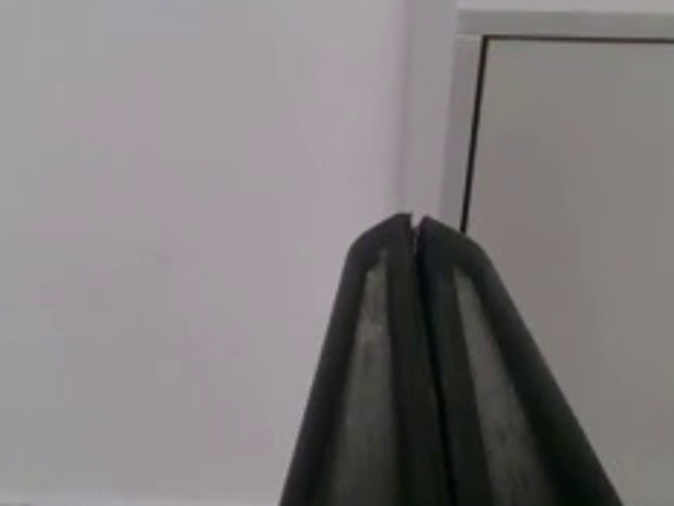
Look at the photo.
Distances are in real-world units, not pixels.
Measured point to point, the spot at pixel (229, 443) and the spot at pixel (33, 39) are 37.7 cm apart.
Of the spot at pixel (290, 99) and the spot at pixel (7, 325), the one in front from the camera's view is the spot at pixel (290, 99).
The image puts the spot at pixel (215, 394) at a depth of 76.6 cm.
A string stretched from the spot at pixel (290, 99) to the spot at pixel (7, 325) would measure 29.6 cm.
Between the spot at pixel (229, 443) and the spot at pixel (33, 39), the more distant from the lens is the spot at pixel (229, 443).
The z-distance from the camera to the spot at pixel (267, 125) is 61.5 cm.
The distance from the camera to the spot at pixel (27, 50) is 59.1 cm.
